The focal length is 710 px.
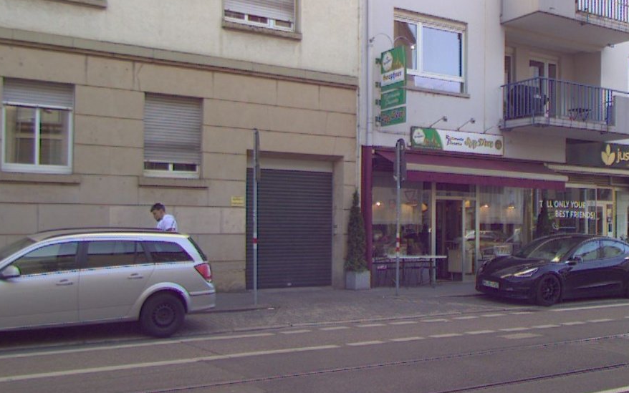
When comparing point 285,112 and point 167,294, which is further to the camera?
point 285,112

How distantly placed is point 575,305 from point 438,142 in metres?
6.09

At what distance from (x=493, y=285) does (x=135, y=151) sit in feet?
25.4

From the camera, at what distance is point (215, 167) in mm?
15079

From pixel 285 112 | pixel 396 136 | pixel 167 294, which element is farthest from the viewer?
pixel 396 136

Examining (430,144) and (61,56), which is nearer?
(61,56)

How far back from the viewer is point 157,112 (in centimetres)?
1472

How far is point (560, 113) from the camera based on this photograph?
21290 millimetres

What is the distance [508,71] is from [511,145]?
2793 millimetres

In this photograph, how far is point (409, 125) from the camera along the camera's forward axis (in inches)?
682

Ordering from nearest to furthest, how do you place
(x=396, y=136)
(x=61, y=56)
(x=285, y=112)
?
(x=61, y=56) → (x=285, y=112) → (x=396, y=136)

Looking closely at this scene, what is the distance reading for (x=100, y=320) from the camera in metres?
11.3

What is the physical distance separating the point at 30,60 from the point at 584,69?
1554cm

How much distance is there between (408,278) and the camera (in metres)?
17.7

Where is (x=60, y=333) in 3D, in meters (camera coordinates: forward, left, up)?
(10.32, 3.53, -1.85)

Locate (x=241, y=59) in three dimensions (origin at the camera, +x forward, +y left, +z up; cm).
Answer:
(1524, 150, 280)

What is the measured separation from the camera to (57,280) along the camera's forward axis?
9848 millimetres

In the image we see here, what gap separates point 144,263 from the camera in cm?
1043

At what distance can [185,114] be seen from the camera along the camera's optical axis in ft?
49.2

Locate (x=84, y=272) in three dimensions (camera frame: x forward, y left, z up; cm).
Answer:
(1003, 312, -101)

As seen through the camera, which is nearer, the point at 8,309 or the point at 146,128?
the point at 8,309

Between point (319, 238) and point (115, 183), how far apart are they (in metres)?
4.80

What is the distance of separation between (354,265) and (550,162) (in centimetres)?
741
